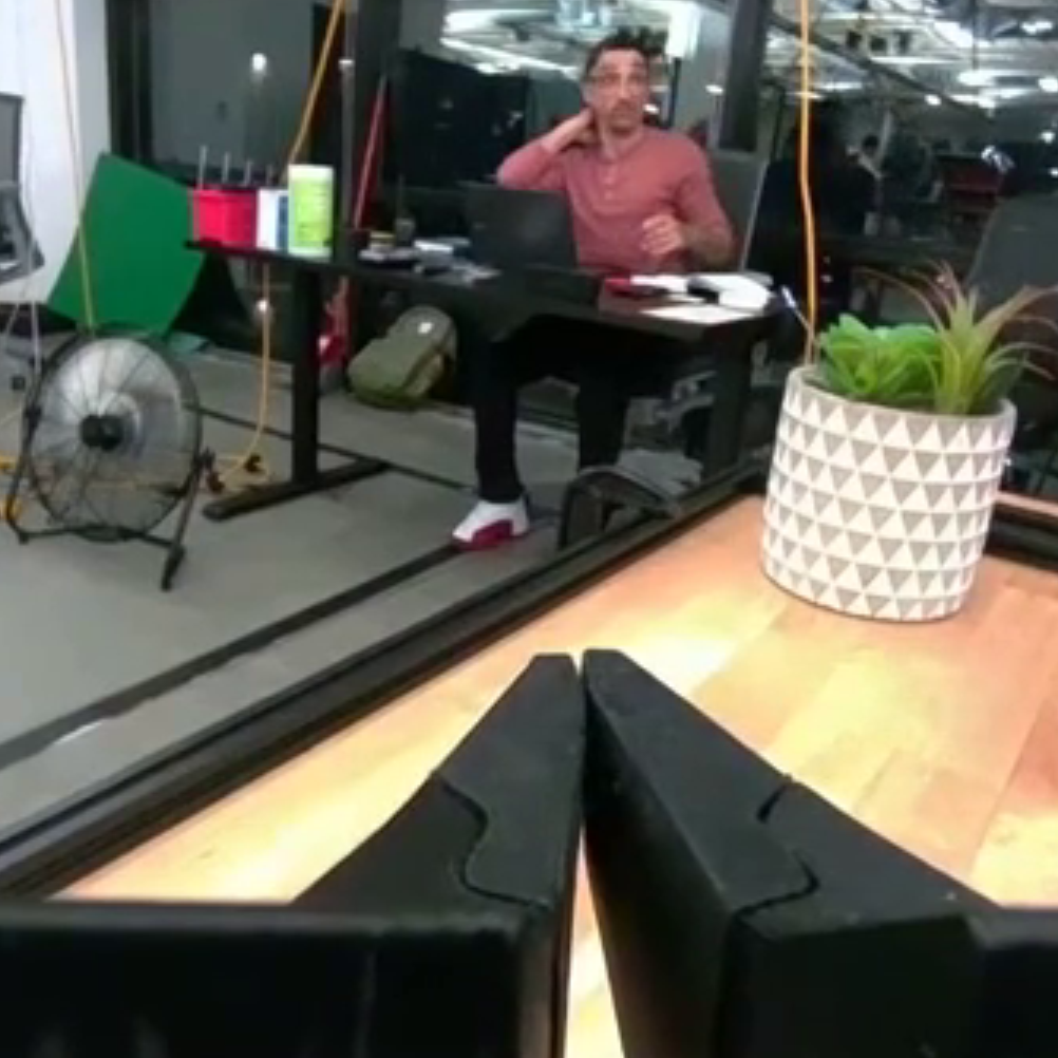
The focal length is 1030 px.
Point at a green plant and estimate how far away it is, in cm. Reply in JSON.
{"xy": [939, 365], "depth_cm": 58.5}
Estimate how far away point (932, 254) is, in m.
3.19
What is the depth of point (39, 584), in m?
2.41
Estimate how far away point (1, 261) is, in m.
3.34
